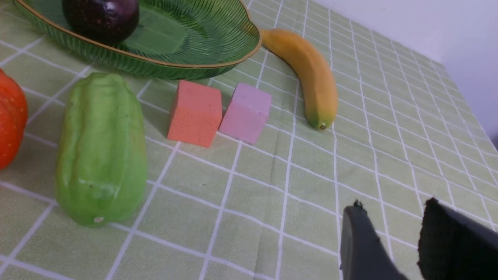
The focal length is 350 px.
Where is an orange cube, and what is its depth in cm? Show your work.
Location: (196, 113)
Edge pixels: (189, 143), (202, 85)
Apparent span = sqrt((202 - 189)**2 + (143 - 85)**2) = 59 px
Physical span ~ 4.9 cm
Depth = focal length * physical span / apparent span = 350 * 4.9 / 59 = 29.1 cm
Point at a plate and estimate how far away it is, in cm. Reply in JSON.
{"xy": [194, 37], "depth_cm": 41.2}
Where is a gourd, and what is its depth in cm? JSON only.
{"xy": [101, 168], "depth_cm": 18.9}
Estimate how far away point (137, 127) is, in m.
0.22
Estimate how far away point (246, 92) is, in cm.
30.7
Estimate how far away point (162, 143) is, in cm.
27.5
